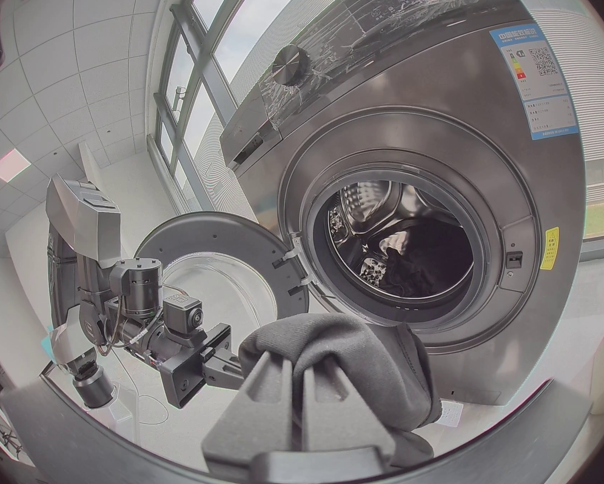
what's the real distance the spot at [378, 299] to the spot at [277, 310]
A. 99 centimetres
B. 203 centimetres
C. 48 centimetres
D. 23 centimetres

D. 23 centimetres

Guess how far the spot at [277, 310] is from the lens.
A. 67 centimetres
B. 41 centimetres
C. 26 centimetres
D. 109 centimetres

B. 41 centimetres

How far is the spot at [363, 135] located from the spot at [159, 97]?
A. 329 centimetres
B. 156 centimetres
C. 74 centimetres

A. 329 centimetres

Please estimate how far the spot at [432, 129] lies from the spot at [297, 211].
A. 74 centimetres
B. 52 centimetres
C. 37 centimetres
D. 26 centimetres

D. 26 centimetres

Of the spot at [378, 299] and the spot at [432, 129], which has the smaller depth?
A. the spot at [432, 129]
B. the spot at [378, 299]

A. the spot at [432, 129]

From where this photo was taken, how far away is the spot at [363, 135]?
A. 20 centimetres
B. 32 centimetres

A. 20 centimetres

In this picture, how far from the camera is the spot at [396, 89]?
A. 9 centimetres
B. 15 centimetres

B. 15 centimetres

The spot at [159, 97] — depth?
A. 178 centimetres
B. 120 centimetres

A. 178 centimetres

